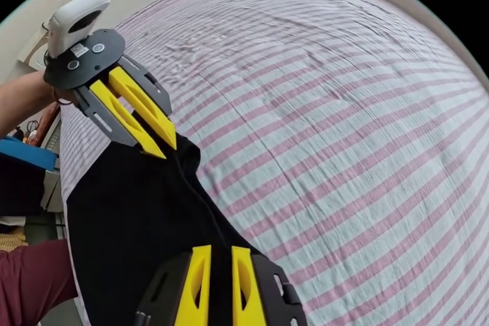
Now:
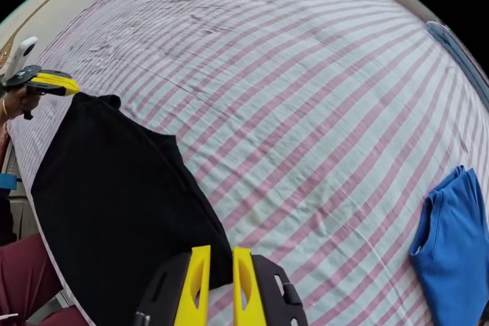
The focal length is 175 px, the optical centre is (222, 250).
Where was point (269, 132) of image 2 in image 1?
[365, 298]
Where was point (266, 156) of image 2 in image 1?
[351, 323]
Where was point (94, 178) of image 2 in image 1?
[148, 252]
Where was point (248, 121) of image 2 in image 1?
[352, 277]
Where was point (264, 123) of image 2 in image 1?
[366, 285]
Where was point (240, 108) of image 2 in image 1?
[351, 255]
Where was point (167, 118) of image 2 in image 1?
[262, 224]
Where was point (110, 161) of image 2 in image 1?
[174, 244]
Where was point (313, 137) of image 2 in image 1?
[398, 313]
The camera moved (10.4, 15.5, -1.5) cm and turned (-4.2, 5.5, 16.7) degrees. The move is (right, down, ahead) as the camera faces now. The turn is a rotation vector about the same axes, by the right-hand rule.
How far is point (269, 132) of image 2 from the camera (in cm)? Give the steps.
In image 1: (365, 298)
Lens distortion: too large to triangulate
Depth by eye: about 20.3 cm
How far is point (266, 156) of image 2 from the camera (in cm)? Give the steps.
In image 1: (351, 323)
Lens distortion: too large to triangulate
Depth by eye: about 21.0 cm
